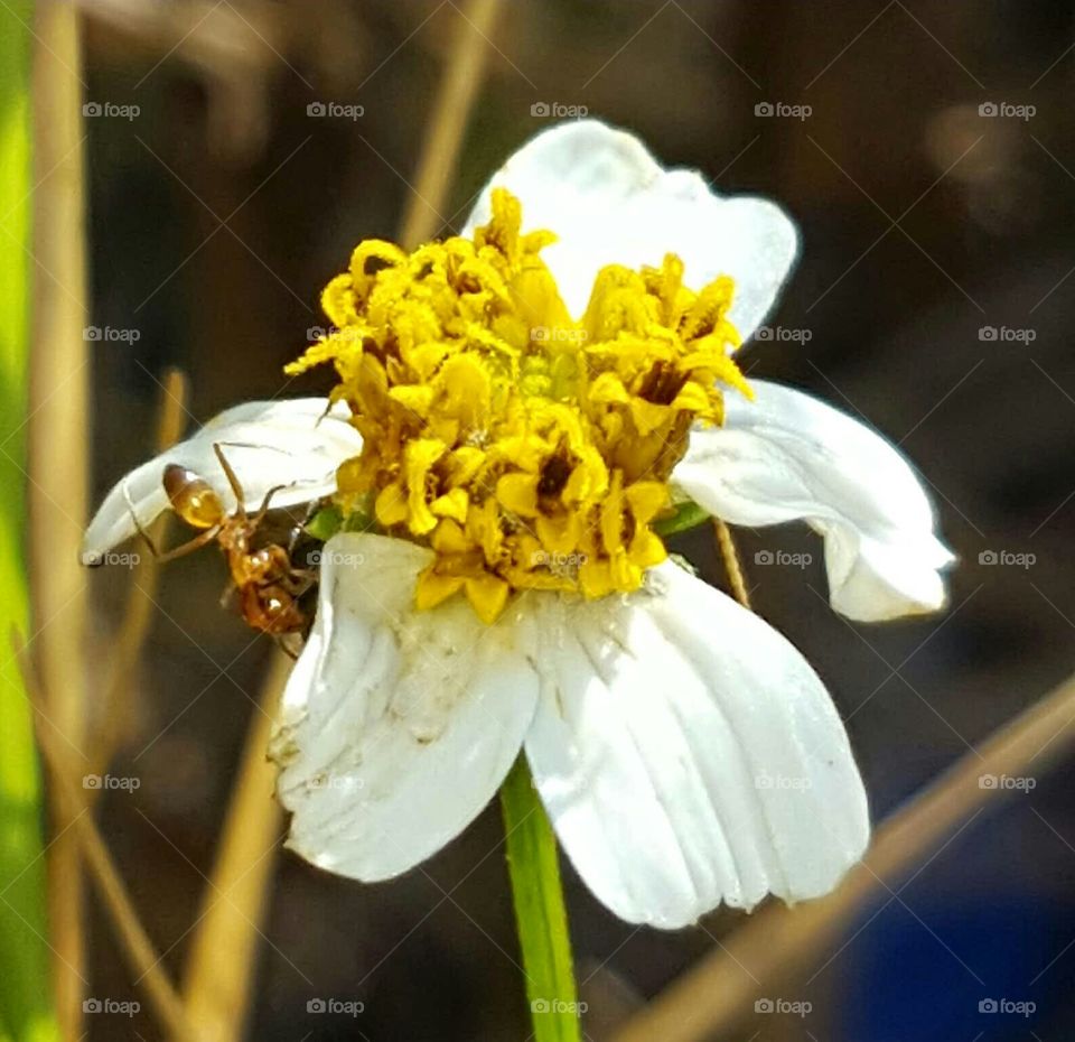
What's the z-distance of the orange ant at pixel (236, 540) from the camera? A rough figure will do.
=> ~2 inches
